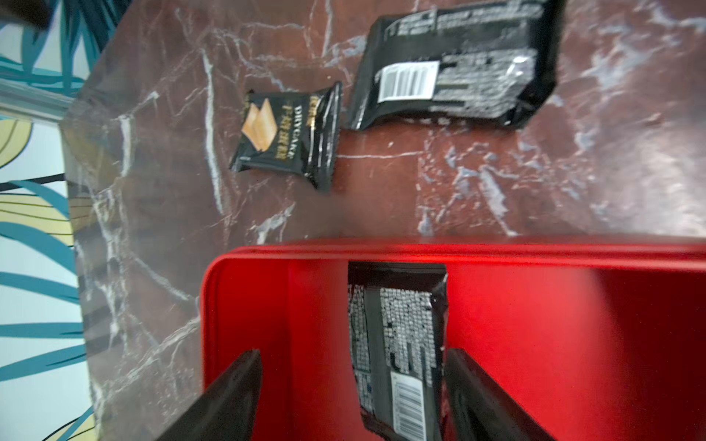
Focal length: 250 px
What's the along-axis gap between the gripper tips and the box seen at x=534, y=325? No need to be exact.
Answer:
Approx. 1 cm
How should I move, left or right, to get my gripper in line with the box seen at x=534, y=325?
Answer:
Right
